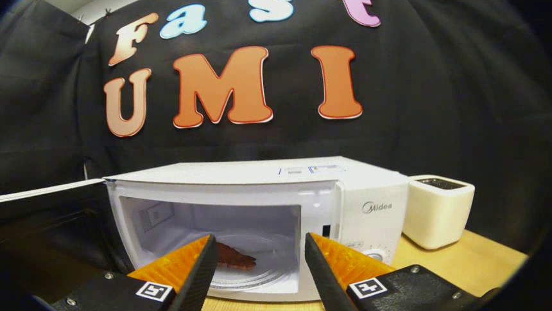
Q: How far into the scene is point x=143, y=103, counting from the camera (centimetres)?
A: 60.4 centimetres
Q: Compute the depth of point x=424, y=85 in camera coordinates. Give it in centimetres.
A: 58.2 centimetres
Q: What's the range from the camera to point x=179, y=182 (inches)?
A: 8.5 inches
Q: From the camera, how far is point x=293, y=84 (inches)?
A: 23.5 inches
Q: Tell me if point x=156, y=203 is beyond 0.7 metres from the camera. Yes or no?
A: no
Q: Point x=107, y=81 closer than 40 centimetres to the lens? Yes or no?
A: no
